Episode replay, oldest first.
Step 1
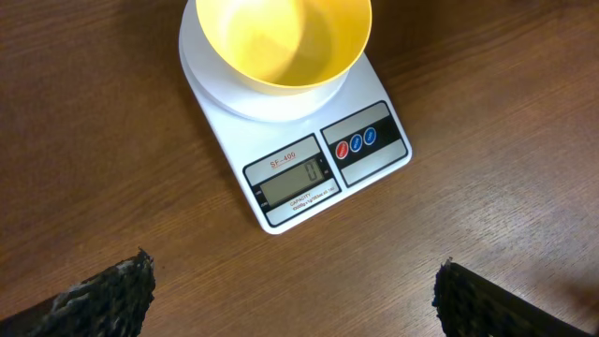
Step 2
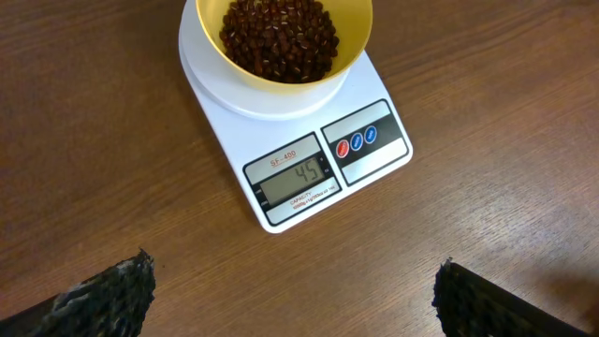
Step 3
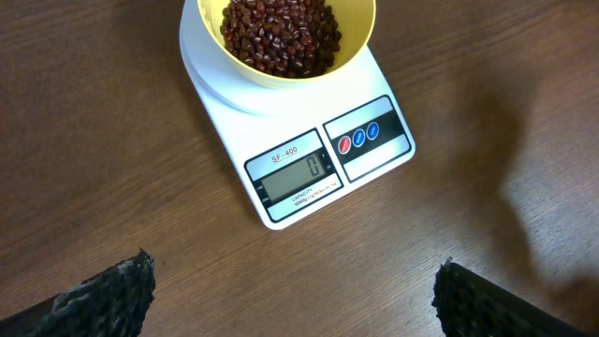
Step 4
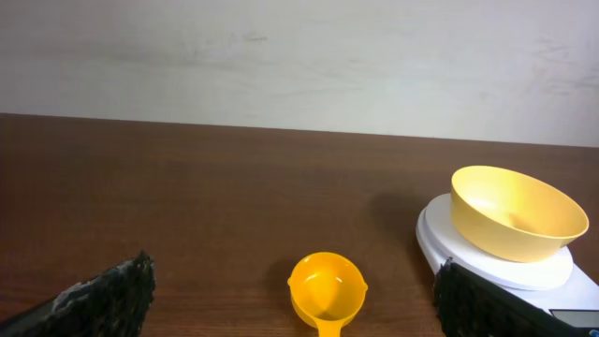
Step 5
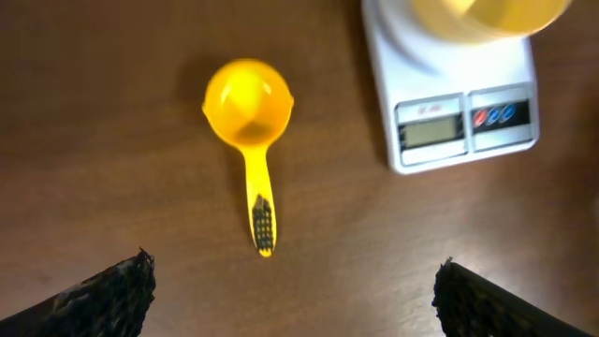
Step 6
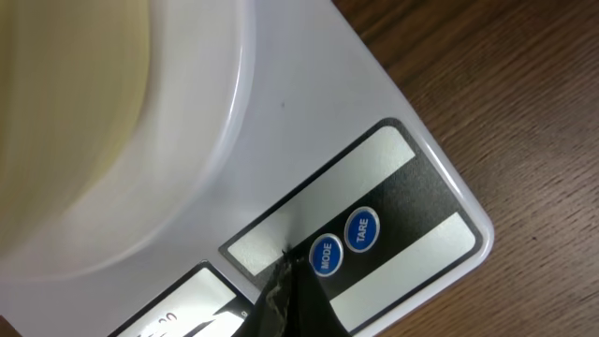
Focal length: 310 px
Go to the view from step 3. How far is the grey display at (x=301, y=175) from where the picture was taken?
around 0.252 metres
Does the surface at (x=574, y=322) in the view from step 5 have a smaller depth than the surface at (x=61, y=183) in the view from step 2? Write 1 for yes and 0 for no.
0
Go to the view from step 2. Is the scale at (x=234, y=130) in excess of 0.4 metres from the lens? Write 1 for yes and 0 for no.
0
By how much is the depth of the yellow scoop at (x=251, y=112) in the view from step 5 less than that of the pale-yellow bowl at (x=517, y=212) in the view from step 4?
0.087 metres
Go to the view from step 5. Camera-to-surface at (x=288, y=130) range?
around 0.267 metres
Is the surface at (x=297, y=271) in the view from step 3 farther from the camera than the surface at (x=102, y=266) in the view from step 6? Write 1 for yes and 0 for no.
1
